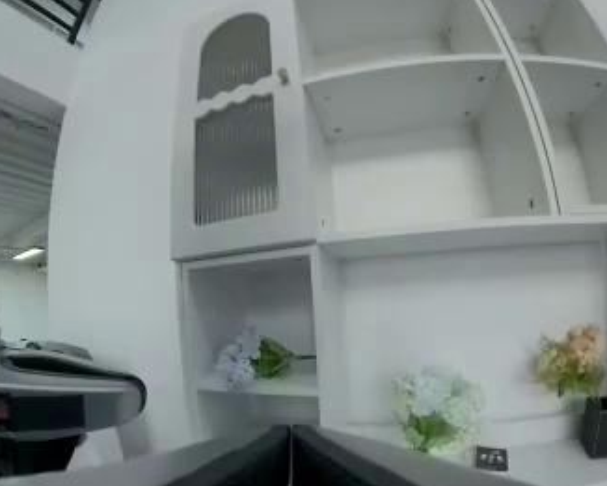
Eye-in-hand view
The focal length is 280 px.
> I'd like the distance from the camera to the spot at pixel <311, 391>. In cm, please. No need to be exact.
approximately 43 cm
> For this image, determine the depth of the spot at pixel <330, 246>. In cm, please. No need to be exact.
approximately 51 cm
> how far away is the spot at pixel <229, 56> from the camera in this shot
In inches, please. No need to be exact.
approximately 23 in
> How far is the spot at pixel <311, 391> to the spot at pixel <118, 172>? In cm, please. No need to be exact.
approximately 111 cm
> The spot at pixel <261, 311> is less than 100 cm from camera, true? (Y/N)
Y
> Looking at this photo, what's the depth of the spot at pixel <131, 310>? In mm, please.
approximately 884 mm
